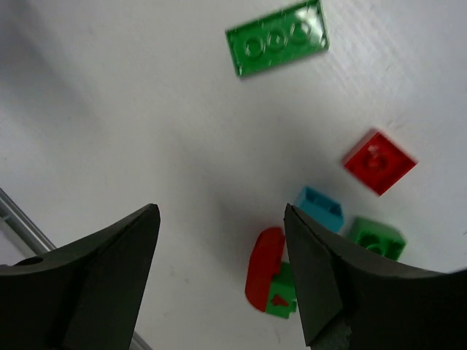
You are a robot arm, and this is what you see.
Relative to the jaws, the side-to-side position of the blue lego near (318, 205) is 6.6 centimeters to the right.
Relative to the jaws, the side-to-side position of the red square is 10.0 centimeters to the right.
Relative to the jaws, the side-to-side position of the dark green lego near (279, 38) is 3.6 centimeters to the right.
